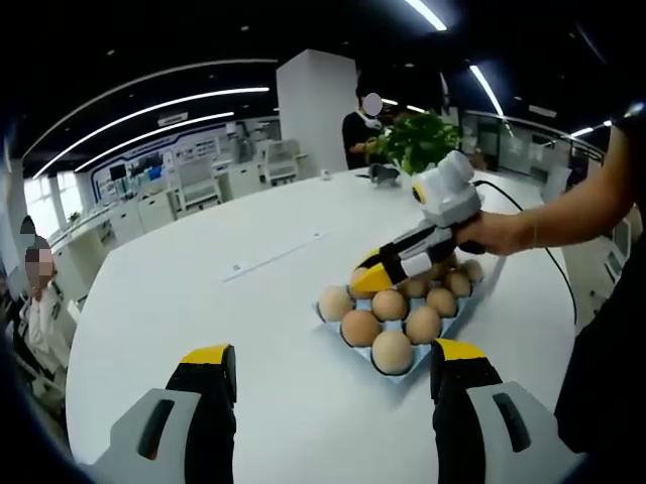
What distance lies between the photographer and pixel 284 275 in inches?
14.30

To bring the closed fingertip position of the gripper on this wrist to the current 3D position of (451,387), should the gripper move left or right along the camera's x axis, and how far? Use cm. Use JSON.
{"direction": "right", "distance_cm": 5.1}

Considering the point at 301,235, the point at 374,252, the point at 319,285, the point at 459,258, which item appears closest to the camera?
the point at 374,252

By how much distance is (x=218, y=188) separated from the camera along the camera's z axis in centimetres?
210.2

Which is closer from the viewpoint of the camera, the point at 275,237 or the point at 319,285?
the point at 319,285

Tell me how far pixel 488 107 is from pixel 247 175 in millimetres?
6214

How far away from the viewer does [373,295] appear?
0.250 m

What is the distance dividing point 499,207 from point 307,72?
3054 millimetres

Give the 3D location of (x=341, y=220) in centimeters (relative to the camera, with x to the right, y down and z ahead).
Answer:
(3.2, -6.6, 55.7)

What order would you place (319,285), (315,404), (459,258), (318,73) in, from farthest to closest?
1. (318,73)
2. (459,258)
3. (319,285)
4. (315,404)

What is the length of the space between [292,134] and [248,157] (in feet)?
2.667

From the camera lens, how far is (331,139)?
111.80 inches

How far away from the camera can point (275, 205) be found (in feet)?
2.393

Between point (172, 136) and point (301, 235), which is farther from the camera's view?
point (172, 136)

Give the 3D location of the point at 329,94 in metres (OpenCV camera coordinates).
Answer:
(0.003, -2.241, 2.604)

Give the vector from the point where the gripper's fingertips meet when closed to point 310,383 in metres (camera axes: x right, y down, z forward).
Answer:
(-0.017, 0.093, 0.064)

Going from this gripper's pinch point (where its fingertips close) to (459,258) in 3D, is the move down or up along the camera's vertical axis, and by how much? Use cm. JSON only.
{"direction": "up", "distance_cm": 2.5}

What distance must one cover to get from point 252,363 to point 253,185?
8.005 ft

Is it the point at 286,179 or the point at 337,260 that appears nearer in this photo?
the point at 337,260

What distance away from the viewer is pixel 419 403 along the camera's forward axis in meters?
0.153

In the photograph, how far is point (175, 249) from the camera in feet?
1.605

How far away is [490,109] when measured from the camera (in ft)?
12.127

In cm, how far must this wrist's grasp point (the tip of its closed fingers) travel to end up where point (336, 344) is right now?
12.8

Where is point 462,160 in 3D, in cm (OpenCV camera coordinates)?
(14.2, -9.0, 18.3)

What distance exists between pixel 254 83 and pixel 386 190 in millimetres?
4972

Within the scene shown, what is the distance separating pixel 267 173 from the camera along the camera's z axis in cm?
243.3

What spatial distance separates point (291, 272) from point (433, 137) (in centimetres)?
62.9
